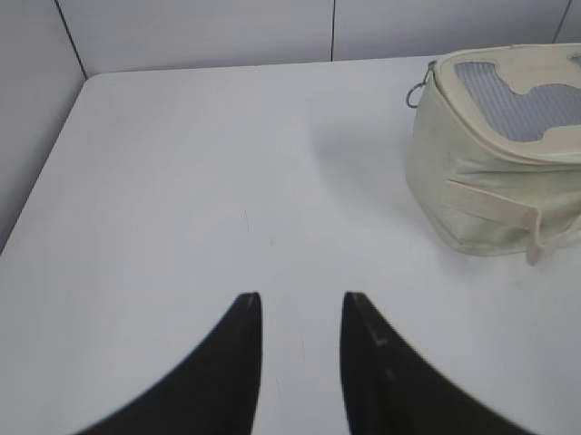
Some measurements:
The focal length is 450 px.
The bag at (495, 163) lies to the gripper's right.
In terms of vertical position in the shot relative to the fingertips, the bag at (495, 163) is further up.
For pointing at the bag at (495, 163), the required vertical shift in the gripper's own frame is down.
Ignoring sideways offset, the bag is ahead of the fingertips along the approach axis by 250 millimetres.
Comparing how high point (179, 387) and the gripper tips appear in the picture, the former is lower.
